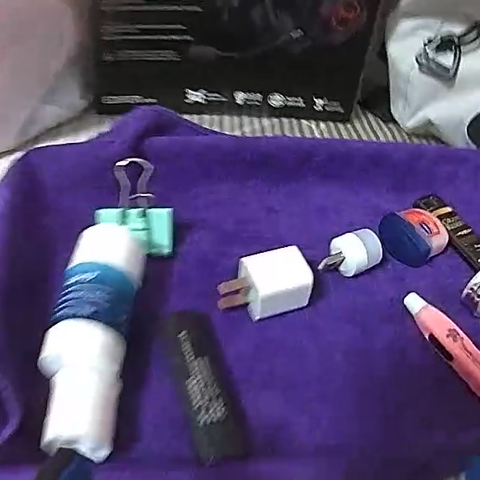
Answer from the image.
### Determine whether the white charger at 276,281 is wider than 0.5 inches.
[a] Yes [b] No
[a] Yes

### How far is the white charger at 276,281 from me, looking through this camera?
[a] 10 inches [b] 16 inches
[a] 10 inches

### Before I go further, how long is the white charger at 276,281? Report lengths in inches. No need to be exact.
2 inches.

